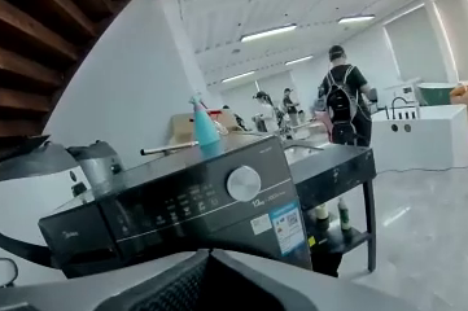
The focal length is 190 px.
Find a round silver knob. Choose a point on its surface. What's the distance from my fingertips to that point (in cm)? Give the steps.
Where the fingertips would meet: at (198, 247), depth ≈ 10.7 cm
Round silver knob: at (245, 182), depth ≈ 34.3 cm
Ahead = object depth - fingertip depth = 34.3 - 10.7 = 23.6 cm
Right of the fingertips ≈ 7.0 cm
Down from the fingertips ≈ -0.5 cm
Total distance = √(ahead² + right² + down²) = √(23.6² + 7.0² + (-0.5)²) = 24.6 cm
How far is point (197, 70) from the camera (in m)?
2.43
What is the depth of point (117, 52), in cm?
160.1
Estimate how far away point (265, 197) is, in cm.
36.2
